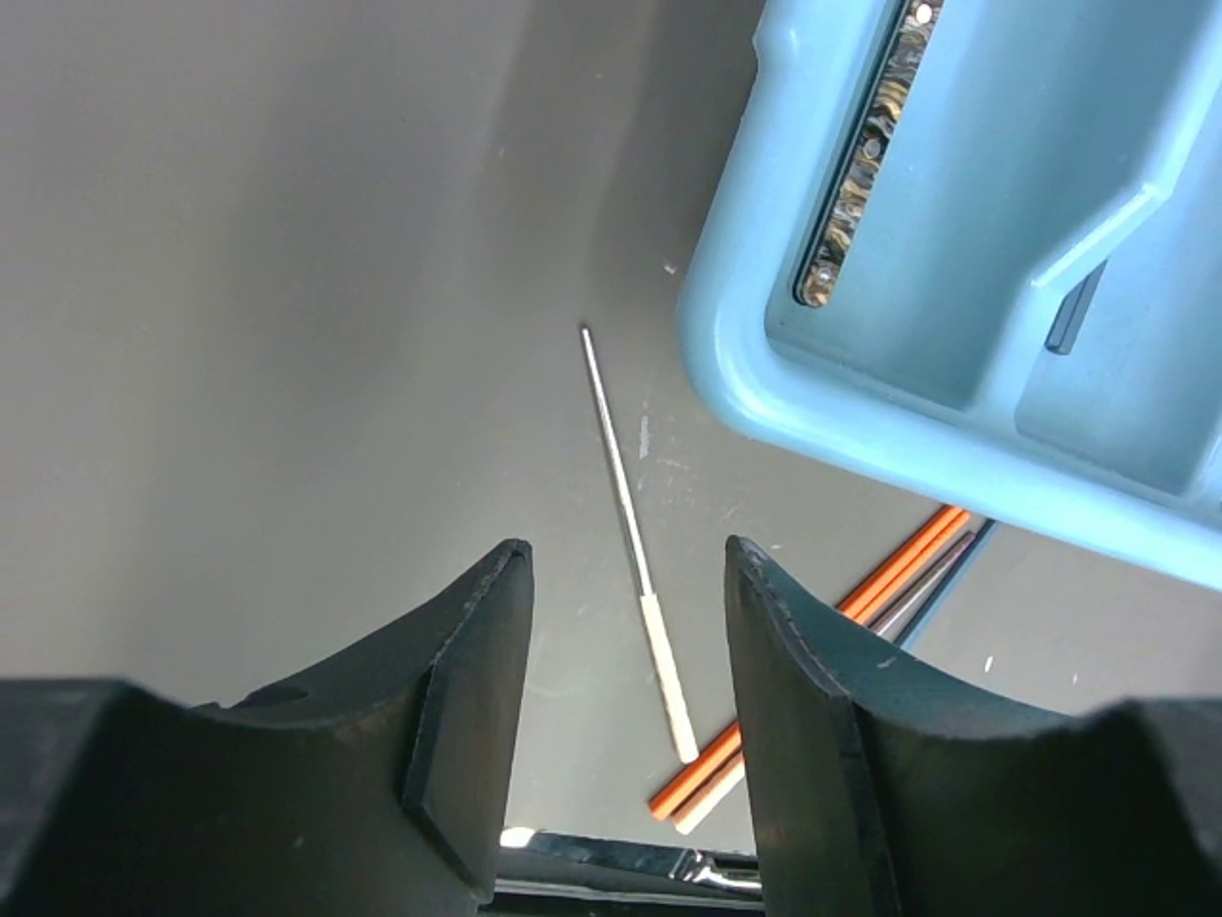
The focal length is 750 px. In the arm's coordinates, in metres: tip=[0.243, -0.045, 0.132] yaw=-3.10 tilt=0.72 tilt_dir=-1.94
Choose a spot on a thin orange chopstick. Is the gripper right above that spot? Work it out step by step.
Thin orange chopstick: at (892, 574)
Going straight down, the gripper lands at: (516, 446)
Error right in the picture ≈ 0.160 m
Error up in the picture ≈ -0.068 m
Picture right, in the arm's axes = (cos(yaw), sin(yaw)) = (cos(-3.10), sin(-3.10)) = (-0.999, -0.042)
Picture up, in the arm's axes = (-sin(yaw), cos(yaw)) = (0.042, -0.999)
Move = error right × picture right + error up × picture up = 0.160 × (-0.999, -0.042) + (-0.068) × (0.042, -0.999) = (-0.163, 0.061) m
Goal = tip + move = (0.243, -0.045) + (-0.163, 0.061) = (0.080, 0.016) m
Distance to move = √((-0.163)² + 0.061²) = 0.174 m
Lined up (within 0.02 m)? 0.174 ≥ 0.02, so no
